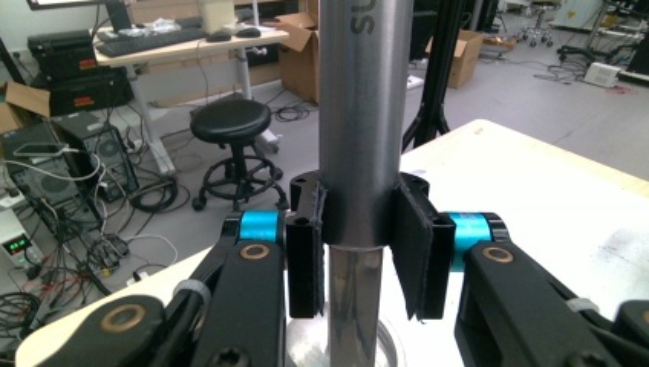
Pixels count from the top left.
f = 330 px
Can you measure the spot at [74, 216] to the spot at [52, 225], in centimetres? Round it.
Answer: roughly 9 centimetres
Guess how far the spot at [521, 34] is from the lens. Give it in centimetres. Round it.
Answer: roughly 383 centimetres
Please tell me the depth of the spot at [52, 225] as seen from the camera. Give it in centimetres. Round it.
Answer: roughly 128 centimetres
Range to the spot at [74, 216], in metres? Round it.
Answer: roughly 1.28 metres
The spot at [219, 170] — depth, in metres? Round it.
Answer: roughly 1.69 metres
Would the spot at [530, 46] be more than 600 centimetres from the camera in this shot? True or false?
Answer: false
